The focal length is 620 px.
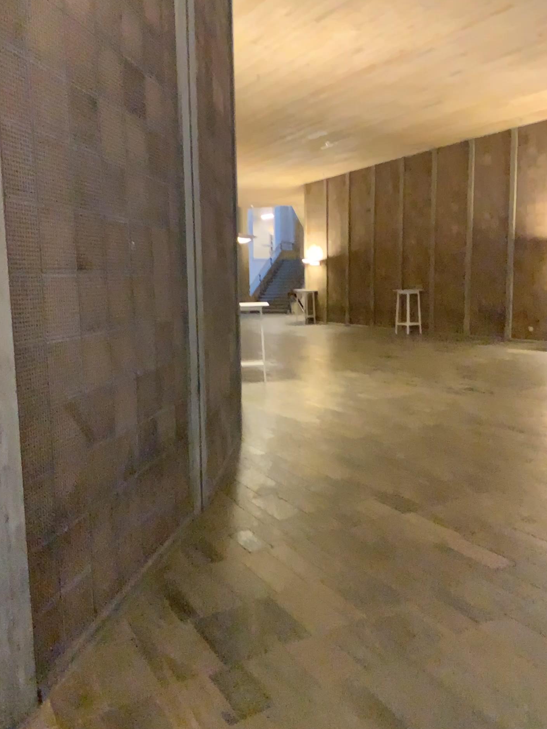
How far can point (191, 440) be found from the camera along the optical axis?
3.94 metres

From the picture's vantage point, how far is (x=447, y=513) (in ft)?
13.4

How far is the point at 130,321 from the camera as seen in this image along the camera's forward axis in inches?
118

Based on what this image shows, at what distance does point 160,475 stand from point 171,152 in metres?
1.82

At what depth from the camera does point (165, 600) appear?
9.87ft

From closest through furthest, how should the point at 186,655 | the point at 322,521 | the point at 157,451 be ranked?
1. the point at 186,655
2. the point at 157,451
3. the point at 322,521

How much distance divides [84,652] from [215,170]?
3.09m

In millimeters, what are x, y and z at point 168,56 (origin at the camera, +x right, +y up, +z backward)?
(-582, 1708, -3395)

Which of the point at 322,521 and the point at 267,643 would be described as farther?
the point at 322,521

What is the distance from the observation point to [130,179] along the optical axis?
299 cm

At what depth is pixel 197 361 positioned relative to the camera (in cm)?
400

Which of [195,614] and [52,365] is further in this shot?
[195,614]

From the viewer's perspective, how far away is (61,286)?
2.38m

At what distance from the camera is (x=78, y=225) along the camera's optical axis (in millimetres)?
2503

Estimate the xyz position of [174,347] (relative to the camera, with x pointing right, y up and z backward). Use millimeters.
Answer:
(-577, 100, -3596)

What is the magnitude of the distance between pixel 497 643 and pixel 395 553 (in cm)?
91

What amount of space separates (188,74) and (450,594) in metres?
3.26

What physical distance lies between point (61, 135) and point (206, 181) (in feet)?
6.08

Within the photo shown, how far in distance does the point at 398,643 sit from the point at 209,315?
2418mm

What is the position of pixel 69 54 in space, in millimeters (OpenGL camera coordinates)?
(-796, 1214, -2389)

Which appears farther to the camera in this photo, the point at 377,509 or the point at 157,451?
the point at 377,509

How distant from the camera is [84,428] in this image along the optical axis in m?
2.59

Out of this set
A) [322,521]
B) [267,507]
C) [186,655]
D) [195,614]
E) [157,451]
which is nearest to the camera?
[186,655]
